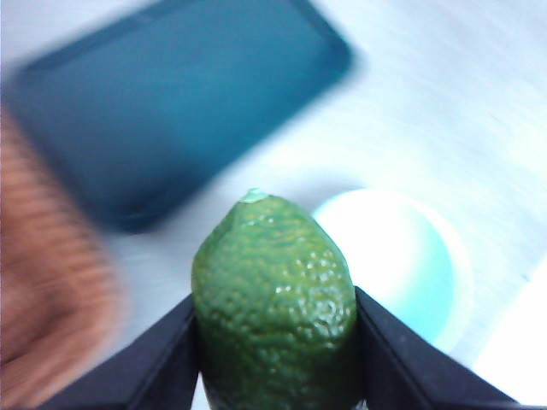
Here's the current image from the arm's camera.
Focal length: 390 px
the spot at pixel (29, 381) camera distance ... 0.20 meters
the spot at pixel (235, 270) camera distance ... 0.10 meters
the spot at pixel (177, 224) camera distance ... 0.30 meters
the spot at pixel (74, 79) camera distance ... 0.31 meters
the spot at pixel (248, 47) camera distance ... 0.36 meters
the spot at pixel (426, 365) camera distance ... 0.08 meters
